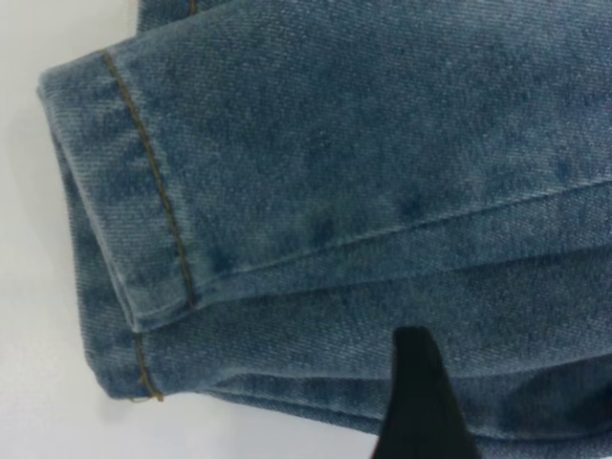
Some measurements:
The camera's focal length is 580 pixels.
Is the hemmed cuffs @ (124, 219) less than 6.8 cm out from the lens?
Nope.

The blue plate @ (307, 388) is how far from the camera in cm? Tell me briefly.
I can't answer that: there isn't a blue plate in the photo.

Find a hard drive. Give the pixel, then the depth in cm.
I can't find the hard drive in this picture.

